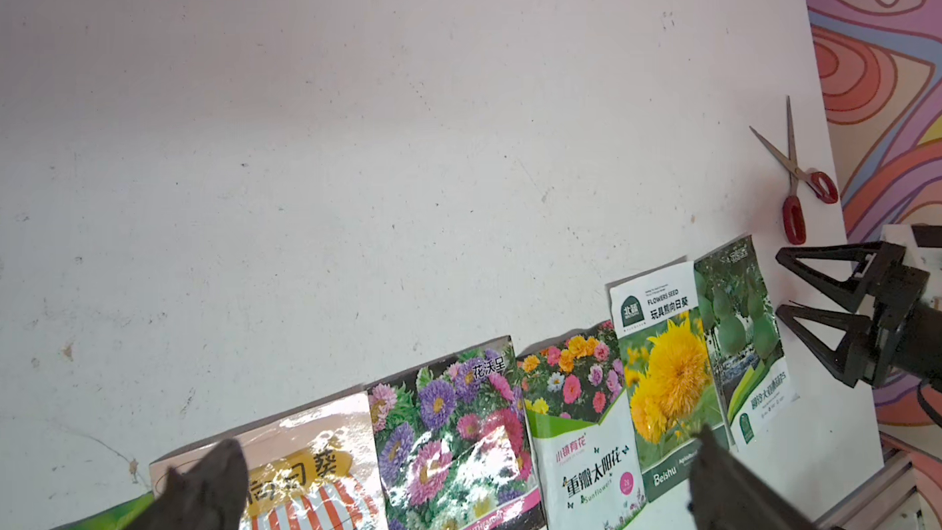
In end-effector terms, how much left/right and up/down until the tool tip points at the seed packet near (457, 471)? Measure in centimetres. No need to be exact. Needs 0 centimetres to the left and 19 centimetres down to point at the seed packet near (457, 471).
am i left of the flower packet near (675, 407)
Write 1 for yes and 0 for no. 1
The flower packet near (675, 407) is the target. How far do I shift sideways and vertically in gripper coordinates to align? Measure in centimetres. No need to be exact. The in-plane displacement from the gripper axis to the flower packet near (675, 407) amounts to 19 centimetres to the right and 24 centimetres down.
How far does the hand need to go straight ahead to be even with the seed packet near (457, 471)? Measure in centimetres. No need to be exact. 13 centimetres.
